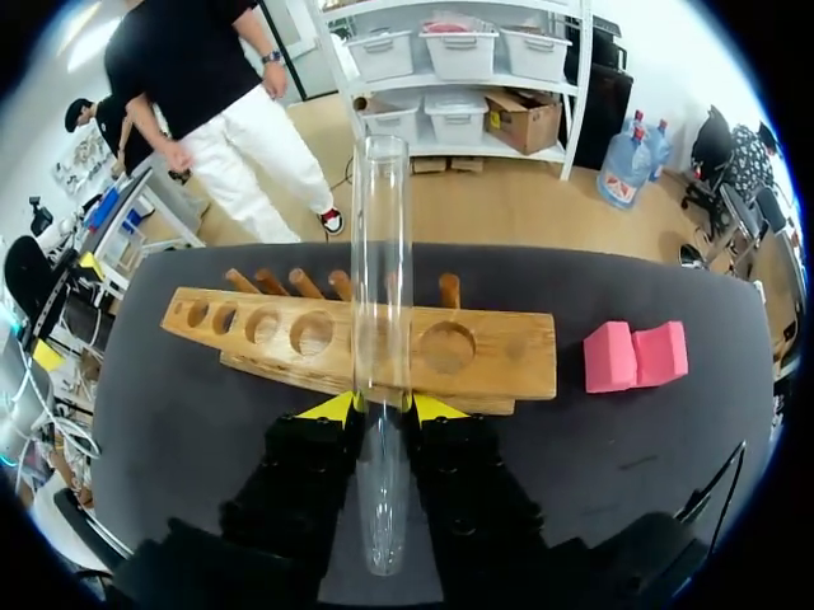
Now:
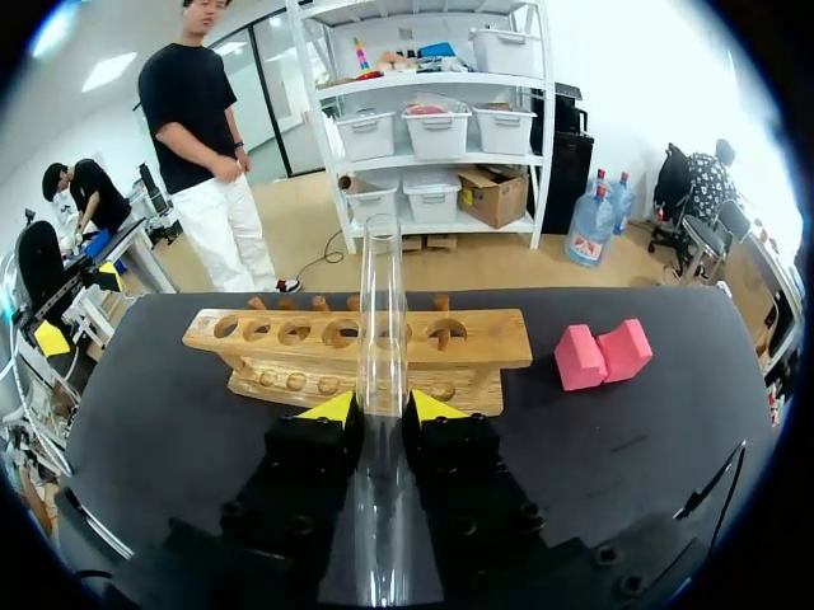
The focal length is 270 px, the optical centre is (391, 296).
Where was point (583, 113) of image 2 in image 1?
[622, 51]
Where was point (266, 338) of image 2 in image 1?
[234, 331]
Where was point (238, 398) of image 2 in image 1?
[236, 373]
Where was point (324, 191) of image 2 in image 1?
[340, 112]
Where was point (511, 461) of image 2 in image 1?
[513, 463]
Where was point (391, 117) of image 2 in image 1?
[407, 36]
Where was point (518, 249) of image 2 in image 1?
[547, 179]
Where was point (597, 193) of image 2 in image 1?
[634, 135]
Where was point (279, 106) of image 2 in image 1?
[286, 32]
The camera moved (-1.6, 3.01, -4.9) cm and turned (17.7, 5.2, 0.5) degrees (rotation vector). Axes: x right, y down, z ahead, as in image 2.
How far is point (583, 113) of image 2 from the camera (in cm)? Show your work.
Match in image 1: (622, 51)
Lens distortion: too large to triangulate
Estimated depth ≈ 103.7 cm
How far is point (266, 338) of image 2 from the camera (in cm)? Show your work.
Match in image 1: (234, 331)
Lens distortion: too large to triangulate
Estimated depth ≈ 15.5 cm
